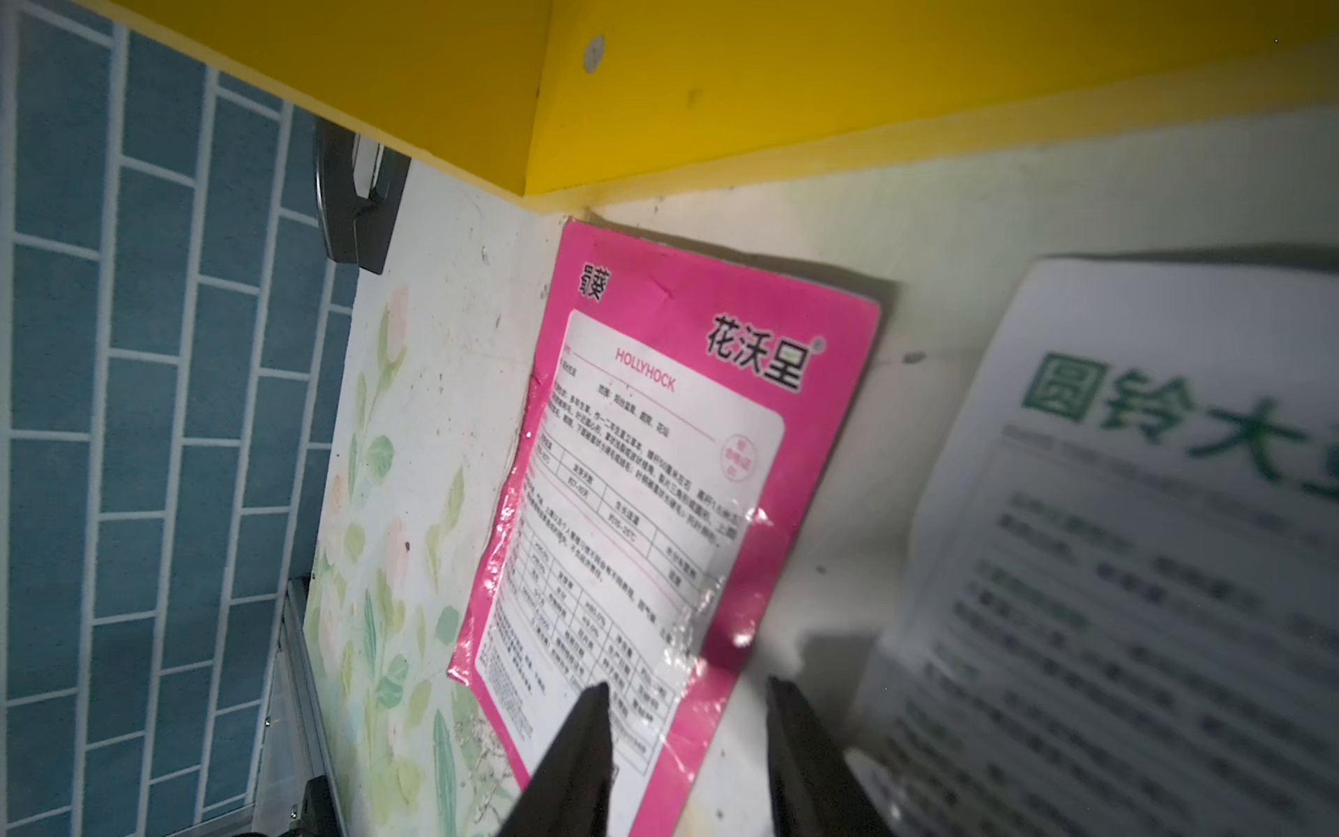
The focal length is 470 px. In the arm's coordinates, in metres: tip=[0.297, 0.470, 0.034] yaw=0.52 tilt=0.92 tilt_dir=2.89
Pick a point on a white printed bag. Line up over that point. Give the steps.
White printed bag: at (1123, 545)
Spot straight below the gripper: (725, 681)
Offset right in the picture ~ 0.067 m
Offset up in the picture ~ 0.033 m
Picture right, in the arm's axes = (cos(yaw), sin(yaw)) = (cos(0.52), sin(0.52)) = (0.868, 0.497)
Picture up, in the arm's axes = (-sin(yaw), cos(yaw)) = (-0.497, 0.868)
Move = offset right * picture right + offset up * picture up = 0.067 * (0.868, 0.497) + 0.033 * (-0.497, 0.868) = (0.042, 0.062) m
Target = tip + move = (0.297, 0.470) + (0.042, 0.062) = (0.339, 0.532) m
Distance to move = sqrt(0.042**2 + 0.062**2) = 0.075 m
Lined up to begin with (within 0.02 m)? 0.075 >= 0.02, so no
